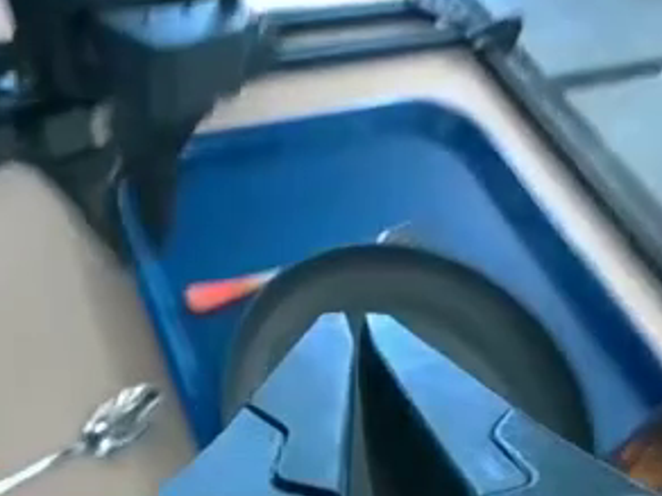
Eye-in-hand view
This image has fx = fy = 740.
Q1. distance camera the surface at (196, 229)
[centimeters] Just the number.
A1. 58.9

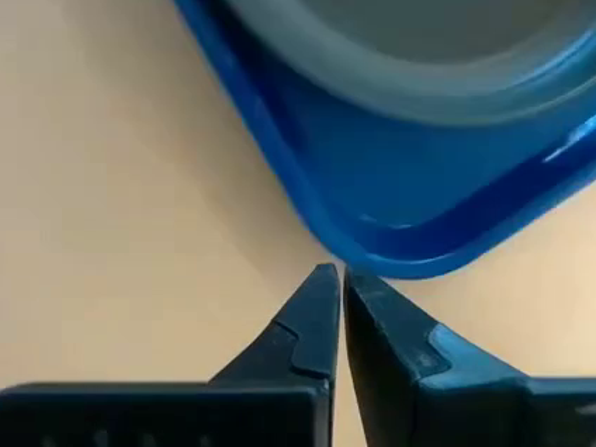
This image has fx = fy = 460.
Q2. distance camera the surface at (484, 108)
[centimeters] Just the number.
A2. 21.2

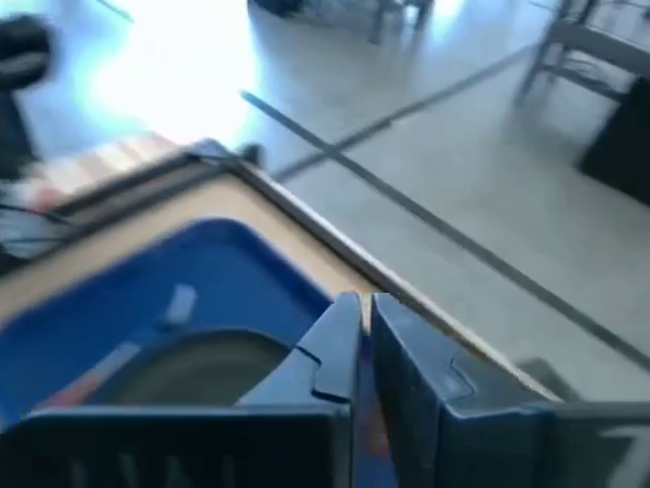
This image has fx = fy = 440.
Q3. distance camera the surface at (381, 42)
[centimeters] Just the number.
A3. 368.4

